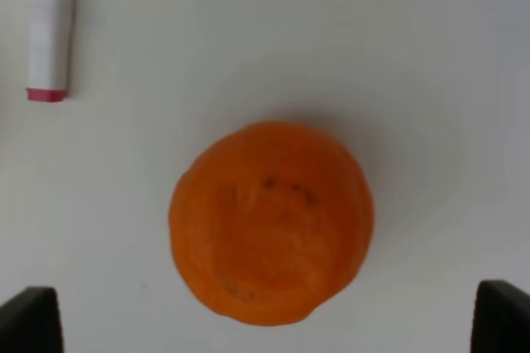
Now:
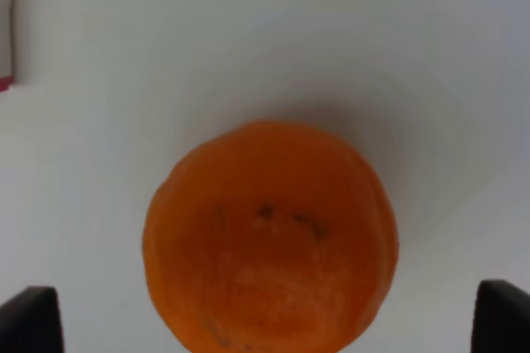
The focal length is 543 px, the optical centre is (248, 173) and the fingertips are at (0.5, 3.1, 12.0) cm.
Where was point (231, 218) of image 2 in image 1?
[241, 189]
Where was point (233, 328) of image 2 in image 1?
[240, 279]
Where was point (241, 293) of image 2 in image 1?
[246, 251]
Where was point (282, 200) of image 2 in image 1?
[282, 175]
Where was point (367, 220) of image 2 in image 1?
[350, 194]
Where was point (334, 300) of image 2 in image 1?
[321, 256]
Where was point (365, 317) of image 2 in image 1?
[347, 273]
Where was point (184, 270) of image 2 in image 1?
[201, 233]
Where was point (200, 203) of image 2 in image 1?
[217, 178]
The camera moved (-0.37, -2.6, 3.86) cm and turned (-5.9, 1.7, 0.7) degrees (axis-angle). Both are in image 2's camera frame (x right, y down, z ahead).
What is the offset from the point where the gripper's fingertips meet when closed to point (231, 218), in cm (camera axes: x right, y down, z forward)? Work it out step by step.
Match in image 1: (241, 189)
Lens distortion: small
Corrected for the turn = (241, 189) rotated by (5.9, -1.7, -0.7) degrees = (225, 133)
Disparity in y = 133 − 218 = -85 px
Pixels from centre = 133 − 173 = -40 px
Depth = (focal length × move down − pixels from centre × move ahead) ÷ disparity = (543 × (-2.6) − (-40) × 3.86) ÷ (-85) = (-1411.8 − (-154.4)) ÷ (-85) = -1257.4 ÷ (-85) = 14.8 cm
Right of the camera = (x − centre x) × depth ÷ focal length = (231 − 248) × 14.8 ÷ 543 = -0.5 cm
Down from the camera = (y − centre y) × depth ÷ focal length = (218 − 173) × 14.8 ÷ 543 = 1.2 cm
From the fingertips = (right, down, depth) − fingertips = (-0.5, 1.2, 14.8) − (0.5, 3.1, 12.0) = (-1.0, -1.9, 2.8) cm
Would the fingertips close on that exact spot? no
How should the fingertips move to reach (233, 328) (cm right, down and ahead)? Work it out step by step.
Match in image 1: (240, 279)
Lens distortion: small
Corrected for the turn = (240, 279) rotated by (5.9, -1.7, -0.7) degrees = (225, 222)
Disparity in y = 222 − 328 = -106 px
Pixels from centre = 222 − 173 = 49 px
Depth = (focal length × move down − pixels from centre × move ahead) ÷ disparity = (543 × (-2.6) − 49 × 3.86) ÷ (-106) = (-1411.8 − 189.14) ÷ (-106) = -1600.94 ÷ (-106) = 15.1 cm
Right of the camera = (x − centre x) × depth ÷ focal length = (233 − 248) × 15.1 ÷ 543 = -0.4 cm
Down from the camera = (y − centre y) × depth ÷ focal length = (328 − 173) × 15.1 ÷ 543 = 4.3 cm
From the fingertips = (right, down, depth) − fingertips = (-0.4, 4.3, 15.1) − (0.5, 3.1, 12.0) = (-0.9, 1.2, 3.1) cm
Would the fingertips close on that exact spot? no
